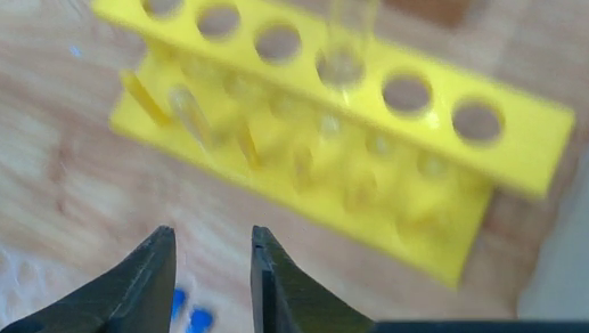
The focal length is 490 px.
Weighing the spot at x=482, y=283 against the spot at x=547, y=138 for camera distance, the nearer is the spot at x=547, y=138.
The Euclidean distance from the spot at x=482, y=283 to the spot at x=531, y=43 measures 15.4 cm.
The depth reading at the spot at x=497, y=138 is 22.0 cm.
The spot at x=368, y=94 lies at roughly 22.4 cm from the camera.
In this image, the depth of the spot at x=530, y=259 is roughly 29.4 cm.
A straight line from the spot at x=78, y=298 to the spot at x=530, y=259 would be 27.1 cm long.
